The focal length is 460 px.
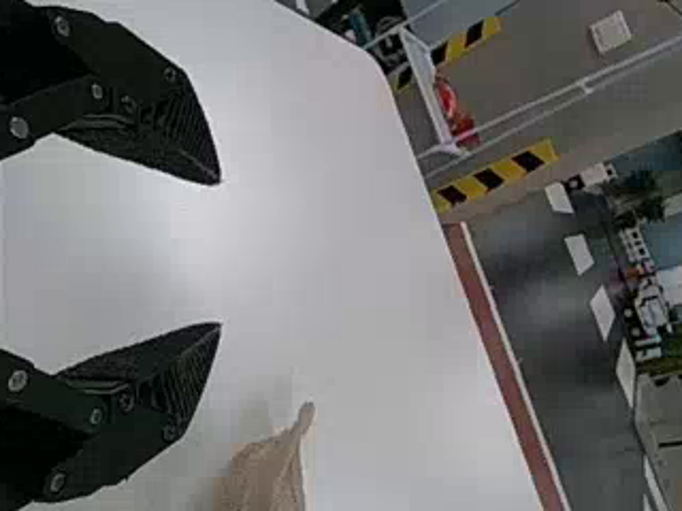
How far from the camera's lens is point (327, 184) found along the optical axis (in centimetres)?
44.7

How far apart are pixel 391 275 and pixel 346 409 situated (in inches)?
6.22

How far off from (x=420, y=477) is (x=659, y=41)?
194.4 centimetres

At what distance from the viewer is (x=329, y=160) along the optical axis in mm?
465

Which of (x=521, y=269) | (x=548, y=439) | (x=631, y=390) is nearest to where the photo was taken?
(x=548, y=439)

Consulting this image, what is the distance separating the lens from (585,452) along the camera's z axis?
347.7 cm

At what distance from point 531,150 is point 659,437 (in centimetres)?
618.8

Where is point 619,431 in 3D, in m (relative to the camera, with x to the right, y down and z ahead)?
(2.943, 1.867, 4.612)

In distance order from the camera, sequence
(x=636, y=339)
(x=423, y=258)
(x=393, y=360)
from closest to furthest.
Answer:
(x=393, y=360), (x=423, y=258), (x=636, y=339)

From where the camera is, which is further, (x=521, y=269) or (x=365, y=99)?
(x=521, y=269)

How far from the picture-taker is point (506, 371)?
2765 millimetres

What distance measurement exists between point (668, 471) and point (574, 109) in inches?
246.97

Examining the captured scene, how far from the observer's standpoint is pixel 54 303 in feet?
0.786

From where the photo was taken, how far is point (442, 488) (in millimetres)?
417

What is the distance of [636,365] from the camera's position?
7134 mm

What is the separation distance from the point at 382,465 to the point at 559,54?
197.2 cm

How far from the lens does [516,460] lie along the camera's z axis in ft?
1.789

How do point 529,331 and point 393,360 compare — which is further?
point 529,331

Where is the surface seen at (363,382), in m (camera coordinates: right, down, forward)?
(0.019, 0.106, 0.386)

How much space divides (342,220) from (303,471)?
22.3 cm

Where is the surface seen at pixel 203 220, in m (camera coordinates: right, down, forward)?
(-0.092, -0.024, 0.323)

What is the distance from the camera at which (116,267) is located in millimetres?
269
